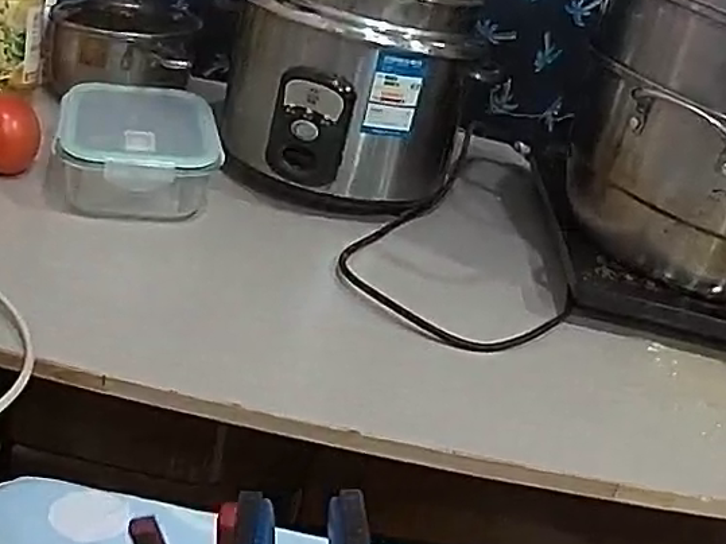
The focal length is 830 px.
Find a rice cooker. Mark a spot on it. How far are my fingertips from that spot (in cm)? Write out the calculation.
Where the fingertips would meet: pixel (300, 514), depth ≈ 13.1 cm
Rice cooker: pixel (354, 47), depth ≈ 70.7 cm
Ahead = object depth - fingertip depth = 70.7 - 13.1 = 57.6 cm
Right of the fingertips ≈ 4.7 cm
Down from the fingertips ≈ -25.6 cm
Distance = sqrt(ahead^2 + right^2 + down^2) = sqrt(57.6^2 + 4.7^2 + (-25.6)^2) = 63.2 cm
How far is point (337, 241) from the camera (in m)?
0.76
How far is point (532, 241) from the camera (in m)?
0.85
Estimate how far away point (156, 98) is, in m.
0.80
